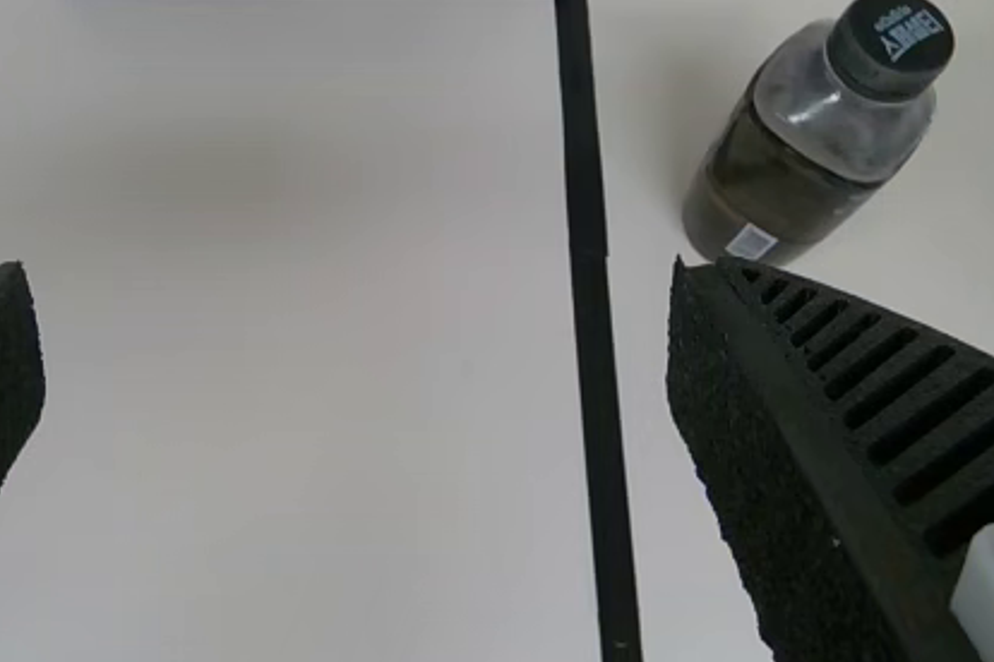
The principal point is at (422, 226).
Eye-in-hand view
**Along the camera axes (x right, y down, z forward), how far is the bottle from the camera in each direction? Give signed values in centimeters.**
(15.5, -4.5, 34.9)

